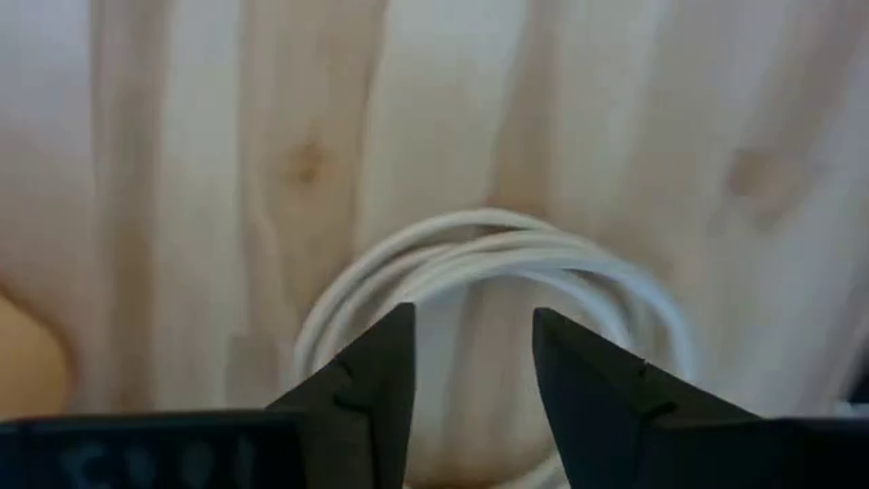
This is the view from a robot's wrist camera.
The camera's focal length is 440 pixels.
TCP to the beige coil at [503, 291] along tool axis:
0.059 meters.
